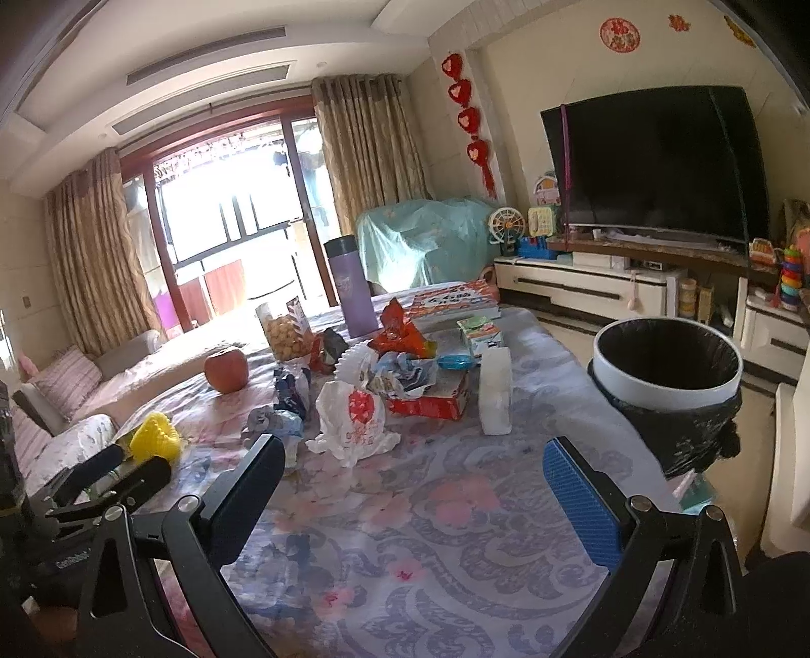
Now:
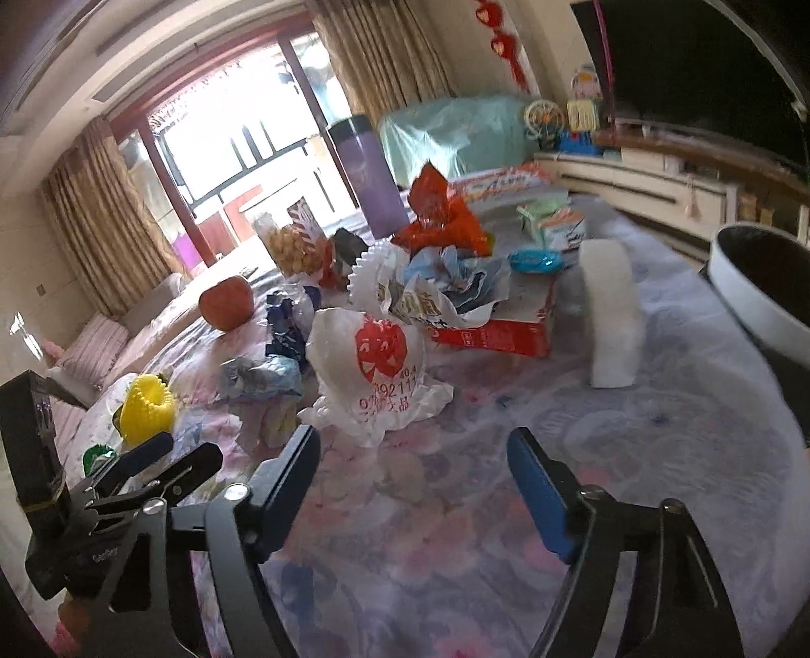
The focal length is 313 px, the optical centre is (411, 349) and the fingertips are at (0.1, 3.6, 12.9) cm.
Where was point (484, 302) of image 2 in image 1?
[420, 385]
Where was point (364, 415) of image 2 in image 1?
[347, 443]
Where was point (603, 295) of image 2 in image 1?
[488, 380]
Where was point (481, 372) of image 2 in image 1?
[418, 428]
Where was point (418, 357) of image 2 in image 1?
[380, 414]
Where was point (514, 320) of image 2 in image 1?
[438, 396]
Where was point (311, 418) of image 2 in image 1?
[314, 446]
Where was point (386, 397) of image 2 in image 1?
[361, 435]
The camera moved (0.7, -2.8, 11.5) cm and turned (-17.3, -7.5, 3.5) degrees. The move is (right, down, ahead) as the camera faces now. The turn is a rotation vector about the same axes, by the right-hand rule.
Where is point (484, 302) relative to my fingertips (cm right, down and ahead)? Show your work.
Same point in image 1: (420, 385)
Lens distortion: small
Corrected for the turn = (420, 385) rotated by (17.3, 7.5, -3.5) degrees = (461, 287)
Parallax in x = 461 - 484 = -23 px
Pixels from centre = 461 - 411 = 50 px
Depth = (focal length * move right - pixels from centre * move ahead) / parallax = (313 * 0.7 - 50 * 11.5) / (-23) = (219.1 - 575) / (-23) = -355.9 / (-23) = 15.5 cm
Right of the camera = (x - centre x) * depth / focal length = (484 - 411) * 15.5 / 313 = 3.6 cm
Down from the camera = (y - centre y) * depth / focal length = (302 - 349) * 15.5 / 313 = -2.3 cm
From the fingertips = (right, down, depth) - fingertips = (3.6, -2.3, 15.5) - (0.1, 3.6, 12.9) = (3.5, -5.9, 2.6) cm
Is that point where the fingertips would close? no
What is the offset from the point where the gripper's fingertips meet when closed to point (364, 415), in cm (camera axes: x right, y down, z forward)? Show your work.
Same point in image 1: (347, 443)
Lens distortion: too large to triangulate
Estimated depth ≈ 15.1 cm
Right of the camera = (x - centre x) * depth / focal length = (364 - 411) * 15.1 / 313 = -2.3 cm
Down from the camera = (y - centre y) * depth / focal length = (415 - 349) * 15.1 / 313 = 3.2 cm
From the fingertips = (right, down, depth) - fingertips = (-2.3, 3.2, 15.1) - (0.1, 3.6, 12.9) = (-2.4, -0.4, 2.2) cm
Is that point where the fingertips would close? no
